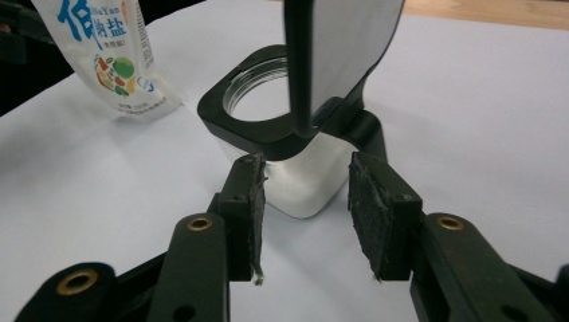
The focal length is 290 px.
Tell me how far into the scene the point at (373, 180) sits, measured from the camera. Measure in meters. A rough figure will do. 0.08
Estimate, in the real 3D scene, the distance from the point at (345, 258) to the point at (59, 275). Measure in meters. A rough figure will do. 0.15
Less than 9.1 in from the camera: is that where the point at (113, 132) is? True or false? false
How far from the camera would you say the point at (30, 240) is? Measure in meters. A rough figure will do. 0.25
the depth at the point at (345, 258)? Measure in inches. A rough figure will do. 7
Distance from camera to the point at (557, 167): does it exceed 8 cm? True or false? true
